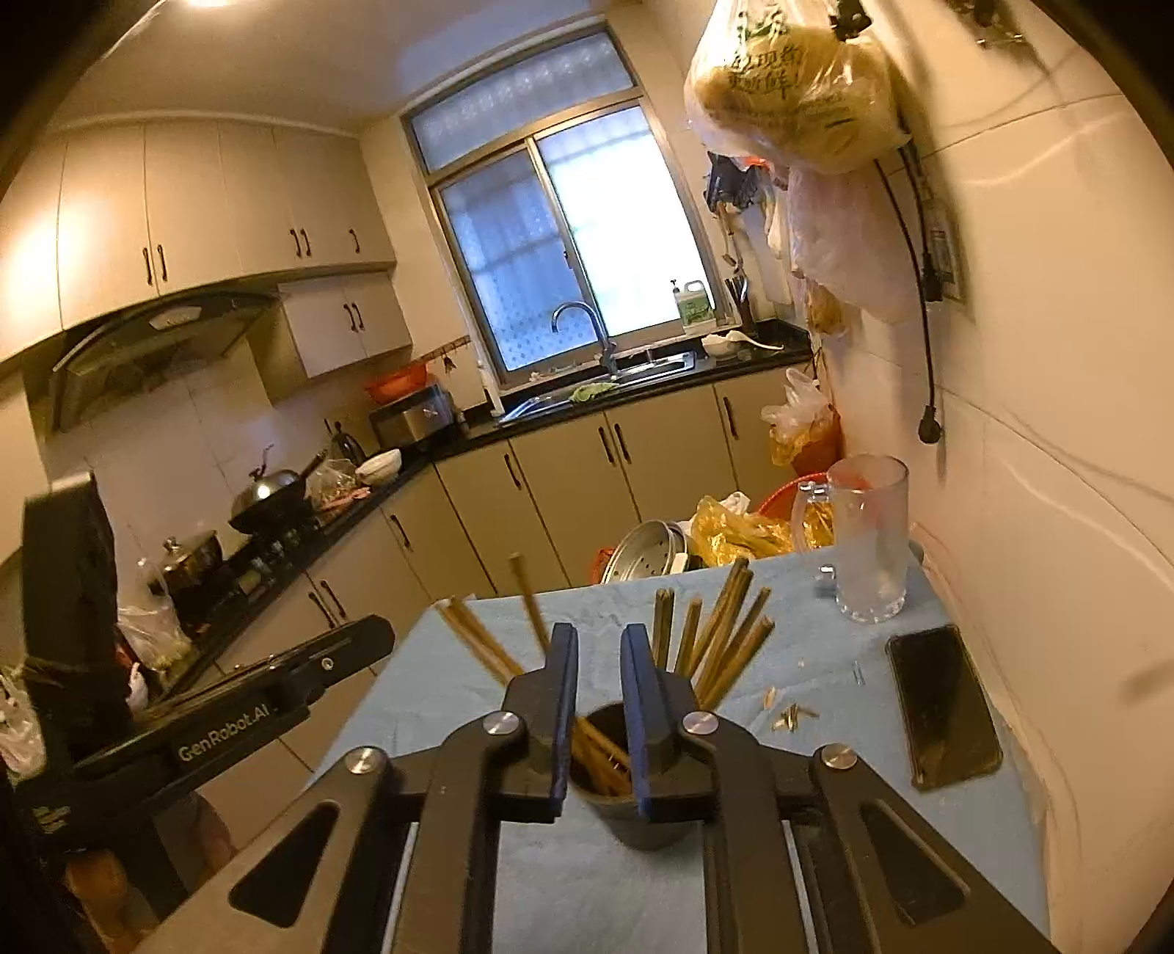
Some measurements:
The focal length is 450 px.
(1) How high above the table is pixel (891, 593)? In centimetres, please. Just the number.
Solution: 2.5
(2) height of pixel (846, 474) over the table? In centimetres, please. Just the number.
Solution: 13.7
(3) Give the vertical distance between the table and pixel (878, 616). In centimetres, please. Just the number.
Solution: 0.0
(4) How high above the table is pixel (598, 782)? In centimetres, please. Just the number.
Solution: 8.0
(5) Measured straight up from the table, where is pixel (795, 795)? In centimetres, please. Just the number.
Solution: 25.6
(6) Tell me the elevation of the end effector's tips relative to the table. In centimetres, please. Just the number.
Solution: 24.7
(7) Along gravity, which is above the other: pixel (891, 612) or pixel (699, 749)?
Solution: pixel (699, 749)
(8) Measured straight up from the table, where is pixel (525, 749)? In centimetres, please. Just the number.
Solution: 26.7
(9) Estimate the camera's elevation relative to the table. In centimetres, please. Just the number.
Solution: 33.3
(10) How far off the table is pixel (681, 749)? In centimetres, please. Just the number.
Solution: 25.8
